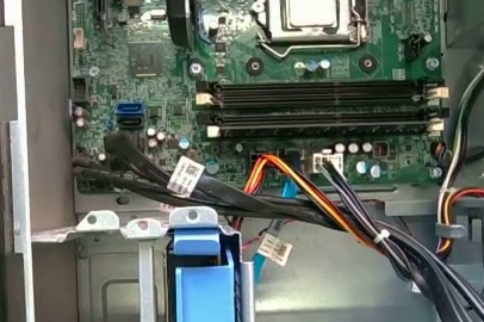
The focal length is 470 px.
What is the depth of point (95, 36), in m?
0.307
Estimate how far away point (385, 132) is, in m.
0.308
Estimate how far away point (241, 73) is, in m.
0.309
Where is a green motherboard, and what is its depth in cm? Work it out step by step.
Location: (126, 59)
Opposite edges: (72, 54), (440, 54)
Apparent size = 440 - 72 = 368 px
Physical size: about 24.4 cm
Distance = focal length * physical size / apparent size = 470 * 24.4 / 368 = 31.2 cm
